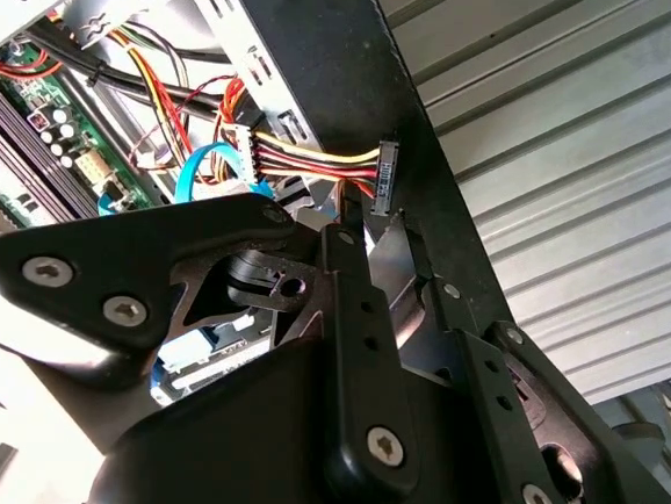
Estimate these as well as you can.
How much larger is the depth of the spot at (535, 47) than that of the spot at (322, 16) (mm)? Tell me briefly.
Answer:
About 166 millimeters.
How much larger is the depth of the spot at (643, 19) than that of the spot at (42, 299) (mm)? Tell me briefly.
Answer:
About 225 millimeters.
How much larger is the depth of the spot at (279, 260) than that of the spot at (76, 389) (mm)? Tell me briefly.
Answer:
About 43 millimeters.
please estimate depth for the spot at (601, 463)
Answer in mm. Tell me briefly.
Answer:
88 millimeters, roughly.
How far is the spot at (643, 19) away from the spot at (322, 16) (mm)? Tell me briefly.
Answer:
270 millimeters or so.
